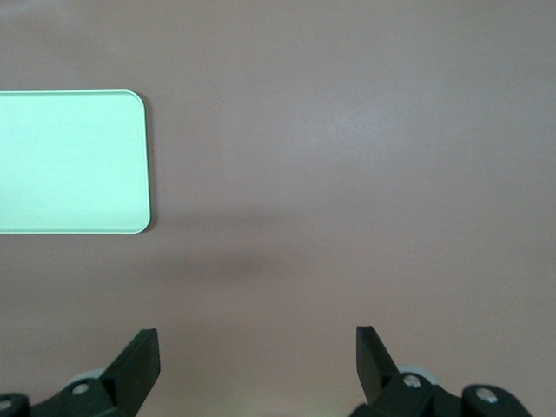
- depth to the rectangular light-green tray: 631 millimeters
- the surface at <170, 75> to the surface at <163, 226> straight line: 280 millimeters
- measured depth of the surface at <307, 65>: 595 millimeters
